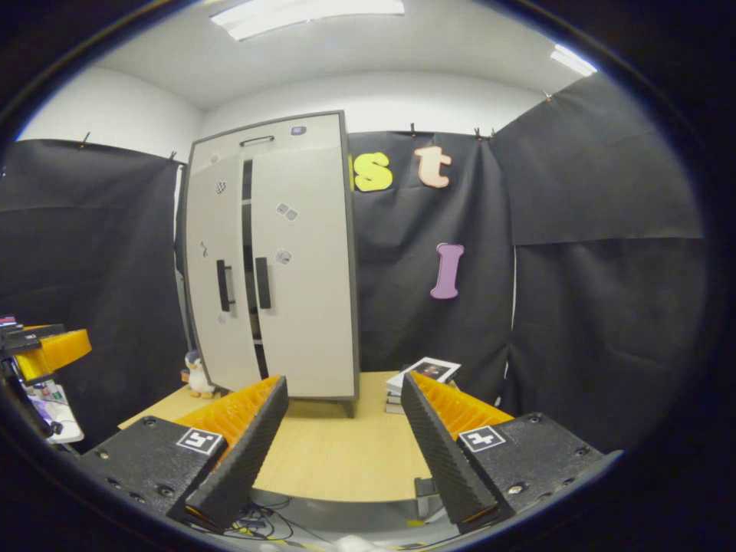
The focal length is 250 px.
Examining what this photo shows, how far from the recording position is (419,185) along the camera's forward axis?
1183 mm

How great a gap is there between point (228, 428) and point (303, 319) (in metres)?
0.562

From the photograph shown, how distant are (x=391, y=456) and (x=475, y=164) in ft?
4.971

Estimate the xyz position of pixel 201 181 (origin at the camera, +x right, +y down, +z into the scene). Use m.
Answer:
(-0.519, -0.354, 0.594)

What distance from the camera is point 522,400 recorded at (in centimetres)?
95.1

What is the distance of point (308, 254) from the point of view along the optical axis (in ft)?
2.003

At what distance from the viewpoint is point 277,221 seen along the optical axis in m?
0.598

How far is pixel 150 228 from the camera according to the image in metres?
1.041

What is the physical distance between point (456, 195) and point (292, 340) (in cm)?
111.7

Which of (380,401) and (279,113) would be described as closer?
(380,401)

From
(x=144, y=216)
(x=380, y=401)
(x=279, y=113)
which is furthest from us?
(x=279, y=113)

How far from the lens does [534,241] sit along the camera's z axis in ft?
3.198

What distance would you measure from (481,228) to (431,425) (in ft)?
4.221

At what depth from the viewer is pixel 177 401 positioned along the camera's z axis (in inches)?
24.05

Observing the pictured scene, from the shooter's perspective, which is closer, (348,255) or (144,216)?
(348,255)

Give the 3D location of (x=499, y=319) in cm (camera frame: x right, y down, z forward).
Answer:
(72.1, 25.6, 117.6)

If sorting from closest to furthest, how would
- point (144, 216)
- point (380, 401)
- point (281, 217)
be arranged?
1. point (281, 217)
2. point (380, 401)
3. point (144, 216)

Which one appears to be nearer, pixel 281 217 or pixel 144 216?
pixel 281 217

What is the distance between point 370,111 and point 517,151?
905 millimetres

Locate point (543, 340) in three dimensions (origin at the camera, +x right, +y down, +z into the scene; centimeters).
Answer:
(84.8, 32.9, 90.5)

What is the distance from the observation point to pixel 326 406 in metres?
0.739

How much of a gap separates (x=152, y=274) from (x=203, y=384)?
92.4 centimetres

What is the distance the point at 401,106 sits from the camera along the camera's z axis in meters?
1.191
